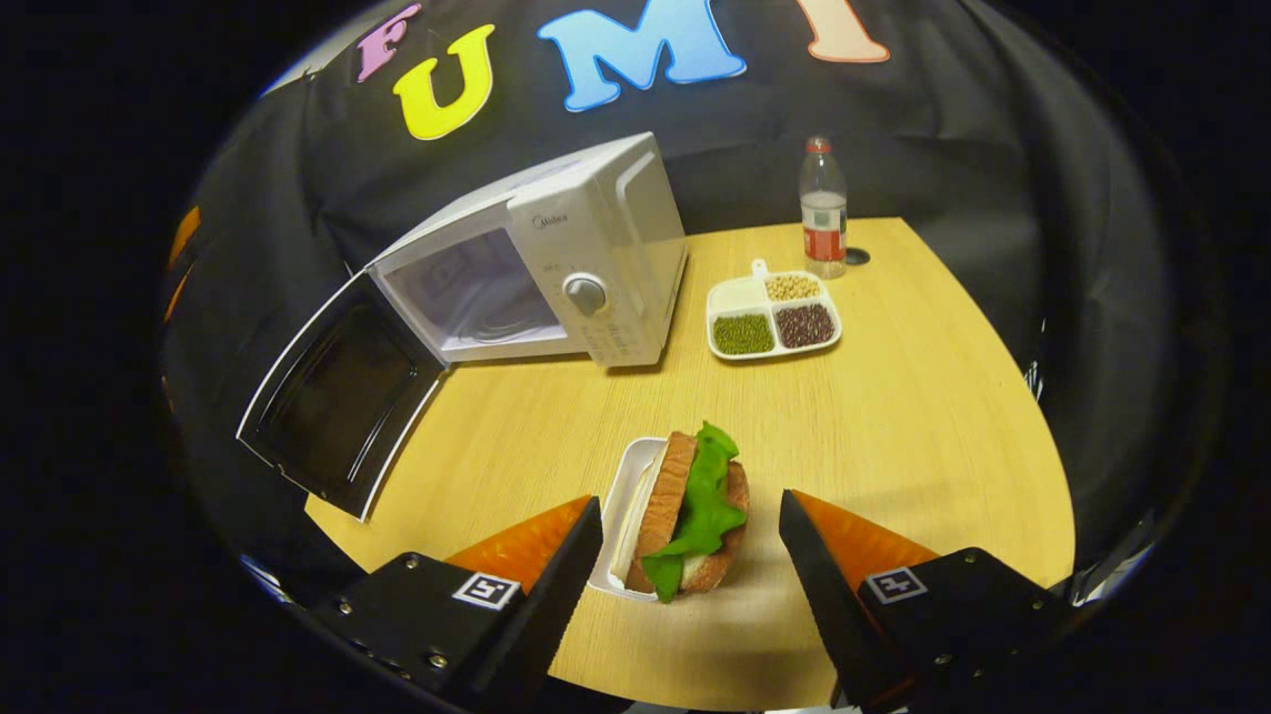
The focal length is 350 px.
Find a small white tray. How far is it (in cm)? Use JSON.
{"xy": [740, 294], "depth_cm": 46.4}
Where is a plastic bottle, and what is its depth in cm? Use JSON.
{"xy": [823, 183], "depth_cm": 36.8}
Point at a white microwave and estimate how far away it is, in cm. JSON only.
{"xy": [537, 269], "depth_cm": 31.5}
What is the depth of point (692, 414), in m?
0.36
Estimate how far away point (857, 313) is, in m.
0.40
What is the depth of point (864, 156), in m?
0.51
